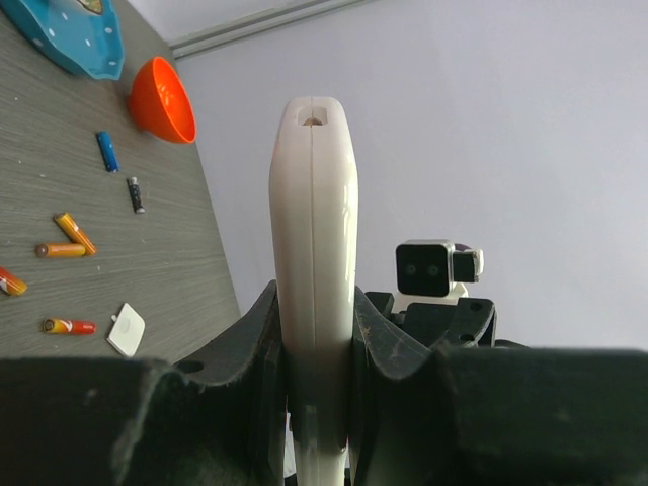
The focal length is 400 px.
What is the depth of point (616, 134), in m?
0.728
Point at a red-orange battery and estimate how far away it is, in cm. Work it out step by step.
Position in the image: (55, 326)
Edge pixels: (42, 325), (95, 327)
Apparent span = sqrt((95 - 42)^2 + (327 - 325)^2) = 53 px
Real span: about 4.0 cm
Depth = focal length * real span / apparent span = 400 * 4.0 / 53 = 30.2 cm
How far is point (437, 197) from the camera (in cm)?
74.9
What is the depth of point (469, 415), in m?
0.034
